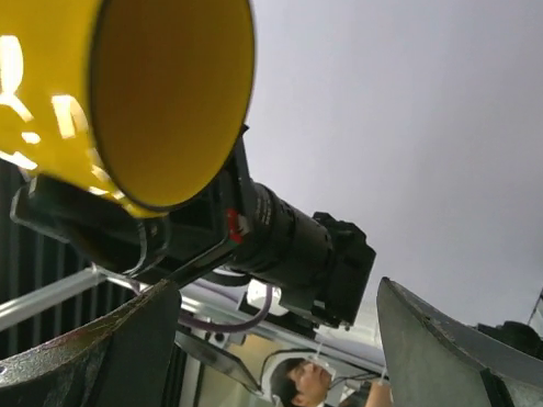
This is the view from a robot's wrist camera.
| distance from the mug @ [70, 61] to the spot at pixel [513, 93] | 745 mm |
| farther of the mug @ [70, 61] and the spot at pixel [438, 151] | the spot at pixel [438, 151] |
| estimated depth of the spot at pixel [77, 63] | 110 mm |
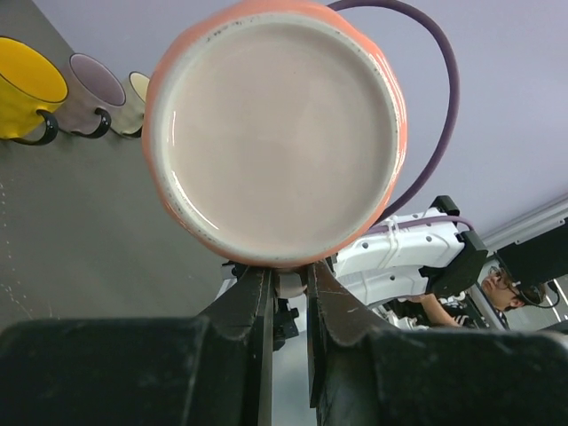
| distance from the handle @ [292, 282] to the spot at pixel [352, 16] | 620 mm |
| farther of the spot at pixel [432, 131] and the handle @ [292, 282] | the spot at pixel [432, 131] |
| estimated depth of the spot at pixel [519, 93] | 639 mm |
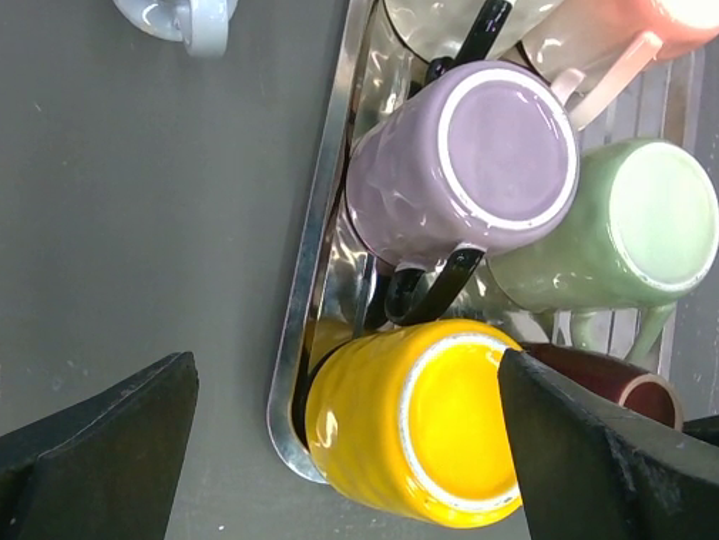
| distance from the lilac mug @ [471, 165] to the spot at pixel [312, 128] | 104 mm |
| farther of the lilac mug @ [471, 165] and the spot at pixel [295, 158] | the spot at pixel [295, 158] |
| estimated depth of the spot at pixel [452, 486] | 207 mm |
